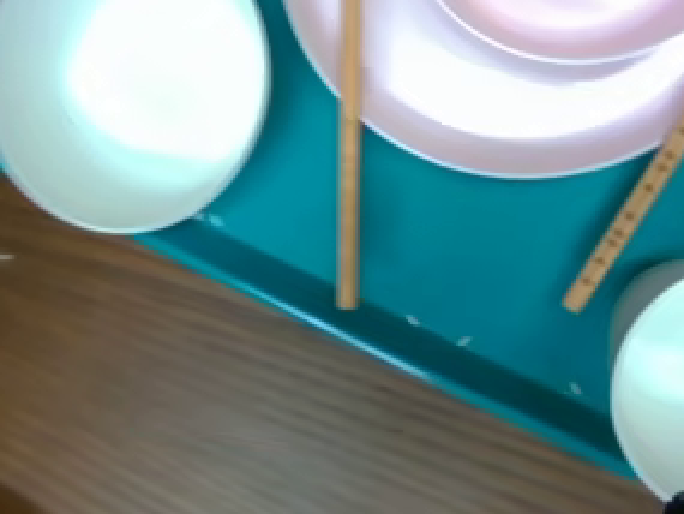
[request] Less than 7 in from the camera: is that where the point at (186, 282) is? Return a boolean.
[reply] false
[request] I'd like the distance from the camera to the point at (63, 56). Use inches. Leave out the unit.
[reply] 12.3
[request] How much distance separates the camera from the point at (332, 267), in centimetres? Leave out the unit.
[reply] 32.9
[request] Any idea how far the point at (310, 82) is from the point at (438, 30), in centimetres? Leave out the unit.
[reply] 5.5
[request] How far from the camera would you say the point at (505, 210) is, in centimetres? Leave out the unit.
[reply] 31.2
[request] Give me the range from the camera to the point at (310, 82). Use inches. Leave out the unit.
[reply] 12.6
